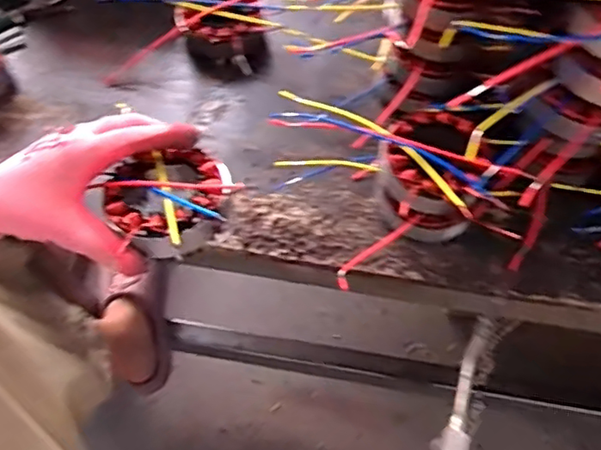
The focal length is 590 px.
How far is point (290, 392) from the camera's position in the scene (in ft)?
3.276

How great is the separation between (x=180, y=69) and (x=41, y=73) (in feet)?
0.474

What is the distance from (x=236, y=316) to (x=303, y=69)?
0.588 meters

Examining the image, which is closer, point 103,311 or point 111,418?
point 103,311

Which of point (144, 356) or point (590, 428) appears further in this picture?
point (590, 428)

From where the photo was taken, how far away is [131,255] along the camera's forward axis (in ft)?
1.312

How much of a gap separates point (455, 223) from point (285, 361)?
47.9 cm

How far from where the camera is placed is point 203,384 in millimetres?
1010

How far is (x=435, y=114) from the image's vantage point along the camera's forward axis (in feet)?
1.619

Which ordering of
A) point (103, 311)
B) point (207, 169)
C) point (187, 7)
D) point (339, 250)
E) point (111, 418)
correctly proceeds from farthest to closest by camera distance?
1. point (111, 418)
2. point (103, 311)
3. point (187, 7)
4. point (339, 250)
5. point (207, 169)

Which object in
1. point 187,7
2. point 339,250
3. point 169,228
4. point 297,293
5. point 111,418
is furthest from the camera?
point 297,293

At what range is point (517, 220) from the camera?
0.524 m

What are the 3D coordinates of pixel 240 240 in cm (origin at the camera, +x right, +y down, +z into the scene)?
(-5.3, 1.4, 52.1)

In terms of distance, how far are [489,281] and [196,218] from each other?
0.257 metres

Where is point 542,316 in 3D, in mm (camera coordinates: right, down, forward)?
(210, 80, 512)

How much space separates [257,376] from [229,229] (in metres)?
0.558

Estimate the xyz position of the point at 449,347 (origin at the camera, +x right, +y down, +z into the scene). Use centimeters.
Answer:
(25.9, 21.3, 102.6)

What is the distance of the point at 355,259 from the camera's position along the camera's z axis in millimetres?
498

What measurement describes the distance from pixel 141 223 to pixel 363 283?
217mm

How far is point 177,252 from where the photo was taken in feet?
1.316

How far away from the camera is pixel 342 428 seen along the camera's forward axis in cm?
96.3

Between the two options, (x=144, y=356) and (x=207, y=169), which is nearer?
(x=207, y=169)

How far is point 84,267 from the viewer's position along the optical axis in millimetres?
926
